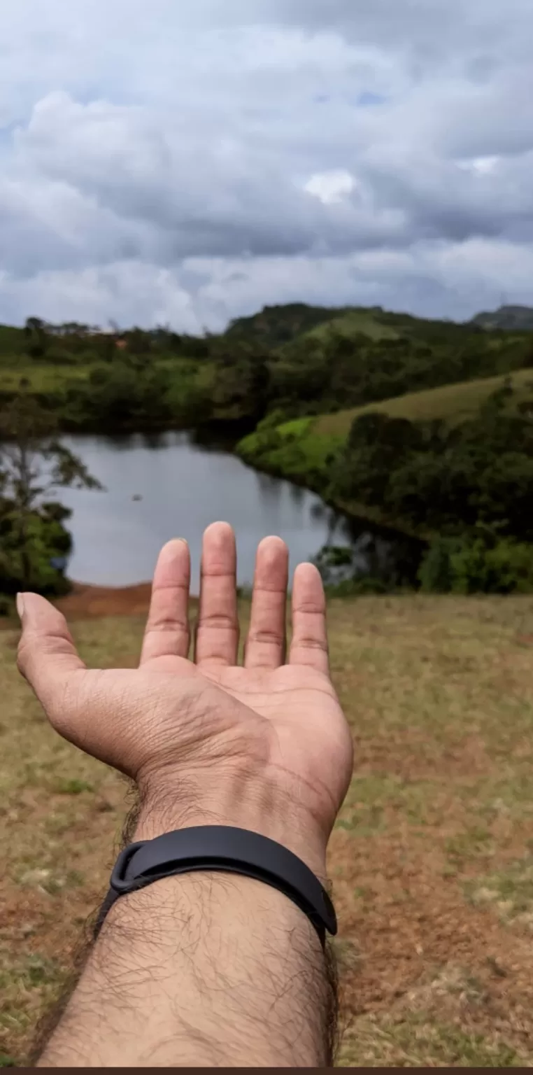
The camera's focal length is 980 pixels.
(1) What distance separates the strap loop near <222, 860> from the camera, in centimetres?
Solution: The camera is 29.5 cm from the strap loop near <222, 860>.
